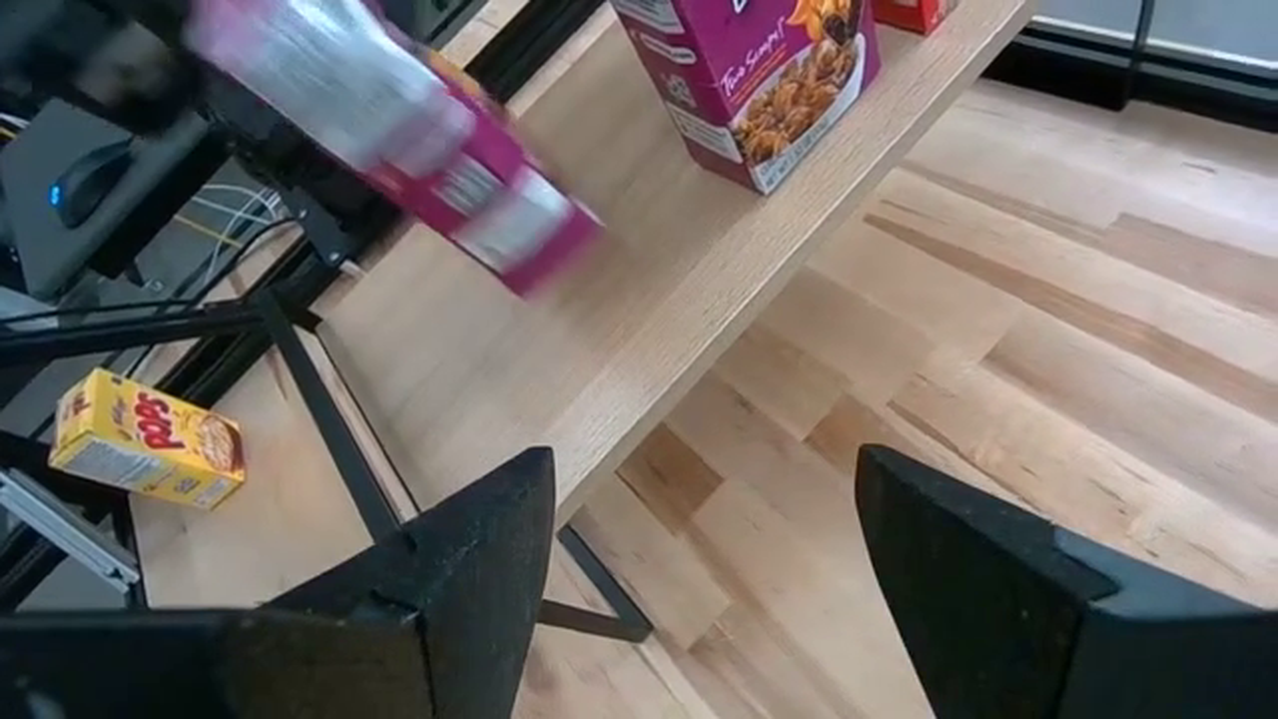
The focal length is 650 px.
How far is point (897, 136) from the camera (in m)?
0.24
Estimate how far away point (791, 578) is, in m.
0.33
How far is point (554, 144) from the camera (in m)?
0.33
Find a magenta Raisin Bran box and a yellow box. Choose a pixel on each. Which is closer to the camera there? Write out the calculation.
Magenta Raisin Bran box: at (761, 66), depth ≈ 22.0 cm
Yellow box: at (140, 440), depth ≈ 49.4 cm
Compare the depths: 22.0 < 49.4
Closer: magenta Raisin Bran box
